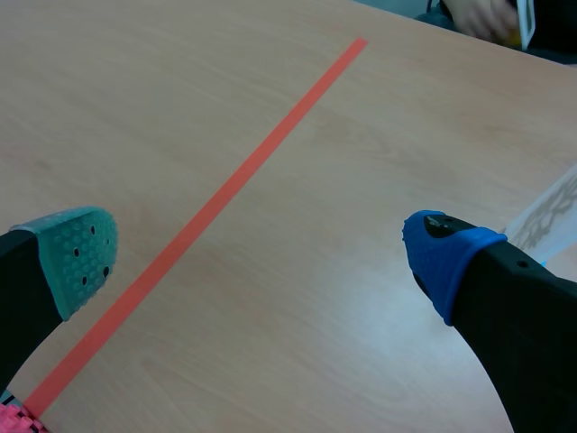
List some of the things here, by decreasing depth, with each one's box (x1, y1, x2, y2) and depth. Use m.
1. red tape strip: [24, 39, 368, 418]; 0.292 m
2. clear plastic bag: [504, 165, 577, 263]; 0.261 m

